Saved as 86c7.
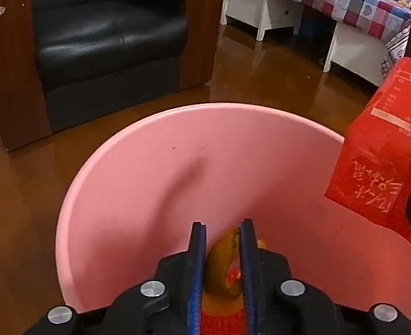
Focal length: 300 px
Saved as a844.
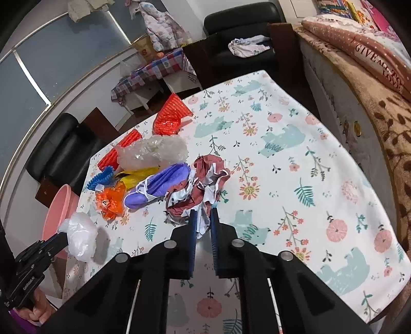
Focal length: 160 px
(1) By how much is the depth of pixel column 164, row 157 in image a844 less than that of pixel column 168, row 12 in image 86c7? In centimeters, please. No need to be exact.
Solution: 83 centimetres.
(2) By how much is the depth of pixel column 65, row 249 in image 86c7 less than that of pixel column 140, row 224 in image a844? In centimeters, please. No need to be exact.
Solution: 5 centimetres.
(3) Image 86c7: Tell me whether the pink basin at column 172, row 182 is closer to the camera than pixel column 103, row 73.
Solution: Yes.
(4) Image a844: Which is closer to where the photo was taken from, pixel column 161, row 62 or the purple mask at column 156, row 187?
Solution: The purple mask at column 156, row 187.
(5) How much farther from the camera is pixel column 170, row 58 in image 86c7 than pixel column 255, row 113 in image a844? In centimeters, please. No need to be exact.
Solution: 86 centimetres.
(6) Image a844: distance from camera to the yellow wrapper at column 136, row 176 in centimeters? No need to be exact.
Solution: 22 centimetres.
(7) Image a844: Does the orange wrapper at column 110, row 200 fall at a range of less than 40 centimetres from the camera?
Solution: Yes.
